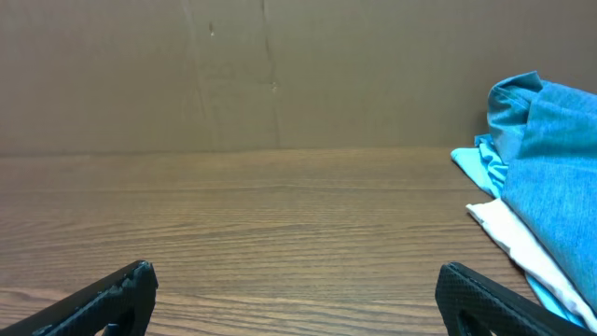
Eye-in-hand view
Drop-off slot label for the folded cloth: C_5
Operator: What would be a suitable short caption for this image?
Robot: Gripper over a wooden surface with blue fabric nearby
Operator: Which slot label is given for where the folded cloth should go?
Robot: The folded cloth should go to slot C_5.
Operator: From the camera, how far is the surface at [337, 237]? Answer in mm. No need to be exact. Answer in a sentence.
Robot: That's 379 millimetres.
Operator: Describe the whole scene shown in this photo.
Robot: A brown wood-grain surface stretches in front of a plain brownish-grey backdrop. Bright blue fabric with a white part lies crumpled at the right edge. Two dark gripper fingers reach in from the bottom corners.
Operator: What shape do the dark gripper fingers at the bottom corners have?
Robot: Long and narrow with rounded tips
